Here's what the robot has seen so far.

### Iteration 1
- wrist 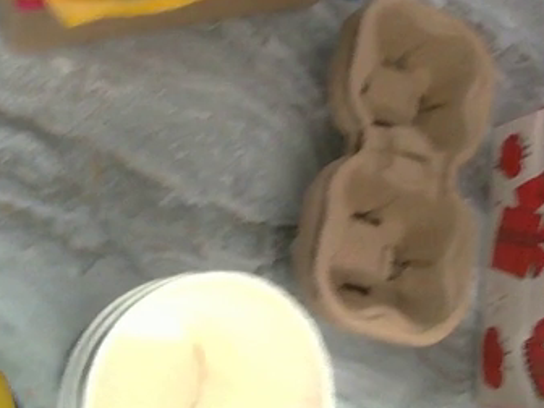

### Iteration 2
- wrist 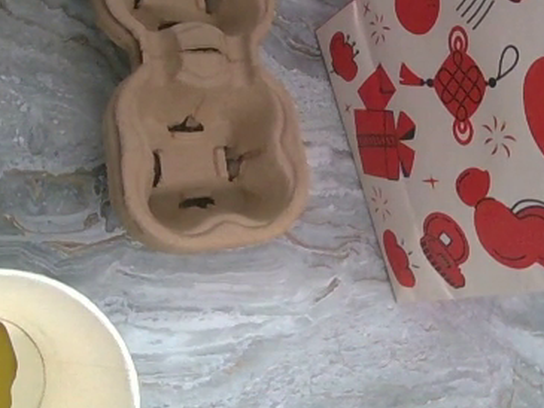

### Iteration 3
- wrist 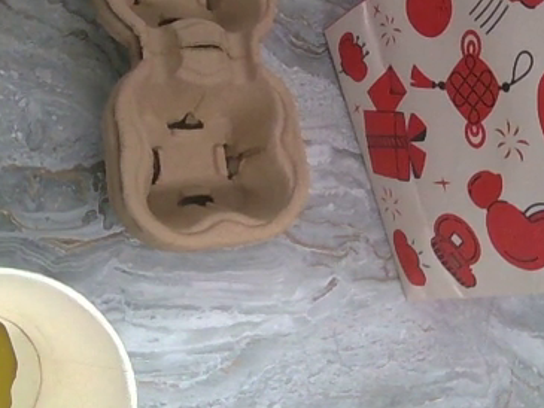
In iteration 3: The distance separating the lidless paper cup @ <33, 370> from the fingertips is 21.3 cm.
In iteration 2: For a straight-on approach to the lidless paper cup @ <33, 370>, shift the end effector 11.9 cm to the left and 13.6 cm down.
